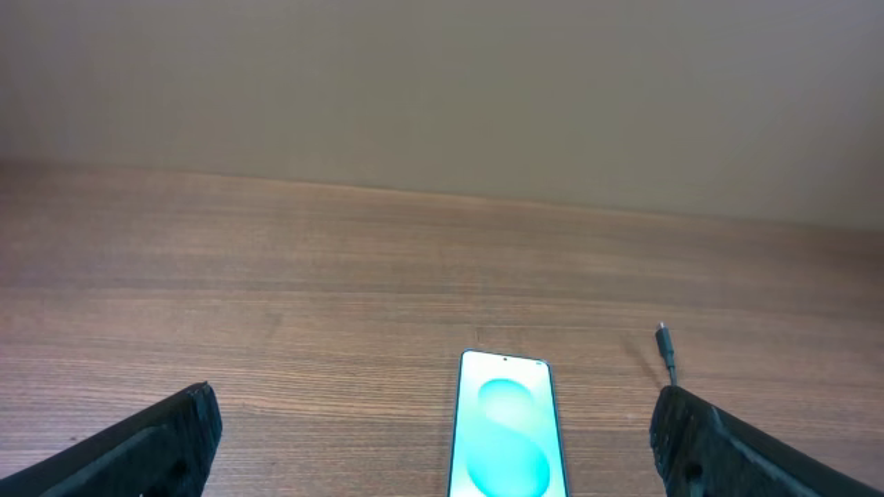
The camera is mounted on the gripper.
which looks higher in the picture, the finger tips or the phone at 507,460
The finger tips.
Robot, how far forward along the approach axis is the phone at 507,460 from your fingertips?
11.6 centimeters.
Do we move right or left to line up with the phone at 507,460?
Right.
